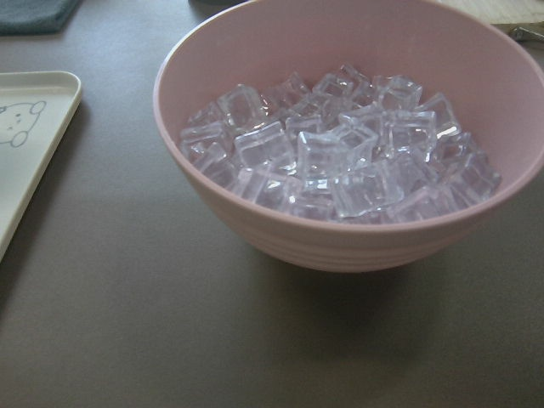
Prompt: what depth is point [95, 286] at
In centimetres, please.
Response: Around 26.0 cm.

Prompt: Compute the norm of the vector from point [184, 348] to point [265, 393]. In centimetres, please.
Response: It's about 5.4 cm.

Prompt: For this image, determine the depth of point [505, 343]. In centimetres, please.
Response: Close to 22.2 cm.

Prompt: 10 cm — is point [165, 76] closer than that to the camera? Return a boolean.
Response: False

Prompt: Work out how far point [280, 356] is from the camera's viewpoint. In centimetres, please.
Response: Around 22.5 cm.

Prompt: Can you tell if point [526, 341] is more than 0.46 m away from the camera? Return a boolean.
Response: False

